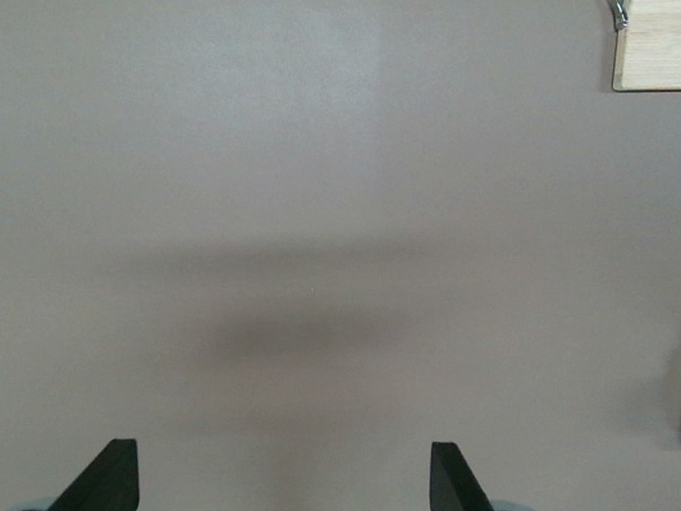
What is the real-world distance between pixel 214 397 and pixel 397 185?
32.7 cm

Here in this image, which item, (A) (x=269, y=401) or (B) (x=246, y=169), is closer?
(B) (x=246, y=169)

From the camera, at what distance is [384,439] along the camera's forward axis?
0.617m

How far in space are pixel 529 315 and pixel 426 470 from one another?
0.775 ft

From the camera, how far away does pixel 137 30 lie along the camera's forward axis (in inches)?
18.96

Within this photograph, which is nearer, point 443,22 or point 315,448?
point 443,22

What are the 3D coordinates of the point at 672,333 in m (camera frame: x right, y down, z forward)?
(0.404, 0.095, 0.617)

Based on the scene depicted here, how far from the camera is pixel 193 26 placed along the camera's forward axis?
48.6cm

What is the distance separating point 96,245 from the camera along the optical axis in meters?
0.528

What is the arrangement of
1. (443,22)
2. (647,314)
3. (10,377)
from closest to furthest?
1. (443,22)
2. (10,377)
3. (647,314)

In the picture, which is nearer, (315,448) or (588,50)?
(588,50)

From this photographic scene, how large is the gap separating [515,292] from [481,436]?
0.191m

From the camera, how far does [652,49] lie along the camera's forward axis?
0.530 metres

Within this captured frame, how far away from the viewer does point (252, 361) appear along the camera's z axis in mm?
576

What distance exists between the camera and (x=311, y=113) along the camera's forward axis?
51.6 cm

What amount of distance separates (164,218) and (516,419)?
48.8 cm

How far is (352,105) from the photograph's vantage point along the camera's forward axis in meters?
0.518

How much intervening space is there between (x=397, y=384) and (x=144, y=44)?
0.466 metres

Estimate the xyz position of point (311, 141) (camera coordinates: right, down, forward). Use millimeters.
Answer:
(-31, -119, 523)

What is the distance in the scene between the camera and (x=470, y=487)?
121 millimetres

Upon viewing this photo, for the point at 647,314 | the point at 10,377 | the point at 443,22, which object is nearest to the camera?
the point at 443,22

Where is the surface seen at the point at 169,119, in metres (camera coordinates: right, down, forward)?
(-0.176, -0.140, 0.505)

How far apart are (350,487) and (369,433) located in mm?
82
